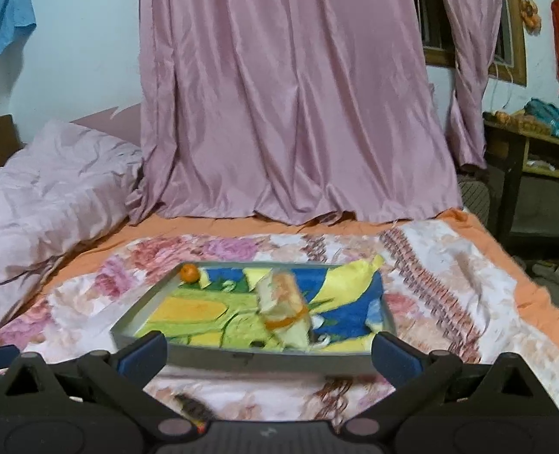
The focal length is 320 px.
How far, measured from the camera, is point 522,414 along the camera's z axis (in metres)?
0.045

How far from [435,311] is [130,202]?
984 mm

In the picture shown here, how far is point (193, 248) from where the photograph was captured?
2.269 feet

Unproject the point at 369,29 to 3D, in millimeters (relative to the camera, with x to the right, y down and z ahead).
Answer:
(321, -711, 949)

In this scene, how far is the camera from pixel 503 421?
45mm

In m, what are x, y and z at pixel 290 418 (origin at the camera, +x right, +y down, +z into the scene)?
(0.015, 0.242, 0.355)

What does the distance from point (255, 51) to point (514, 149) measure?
0.990 metres

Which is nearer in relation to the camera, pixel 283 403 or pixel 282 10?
pixel 283 403

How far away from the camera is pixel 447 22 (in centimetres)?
107.8

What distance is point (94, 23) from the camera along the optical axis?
45.25 inches

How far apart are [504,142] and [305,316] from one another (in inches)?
45.38

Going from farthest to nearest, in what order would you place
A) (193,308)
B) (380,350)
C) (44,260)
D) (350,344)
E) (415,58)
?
(415,58)
(44,260)
(193,308)
(350,344)
(380,350)

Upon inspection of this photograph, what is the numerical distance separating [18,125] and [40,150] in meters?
0.645

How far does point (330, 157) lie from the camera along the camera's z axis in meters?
1.012

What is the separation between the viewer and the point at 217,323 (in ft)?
1.442

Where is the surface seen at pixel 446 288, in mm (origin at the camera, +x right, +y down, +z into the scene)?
(280, 97, 477)

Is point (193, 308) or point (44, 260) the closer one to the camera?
point (193, 308)

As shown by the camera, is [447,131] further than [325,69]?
Yes

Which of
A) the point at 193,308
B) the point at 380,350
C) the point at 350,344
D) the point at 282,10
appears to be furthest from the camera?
the point at 282,10

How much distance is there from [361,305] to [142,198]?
0.870 m

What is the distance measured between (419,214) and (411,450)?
0.963 m

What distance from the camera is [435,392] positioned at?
6.5 centimetres

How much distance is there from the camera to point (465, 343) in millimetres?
363
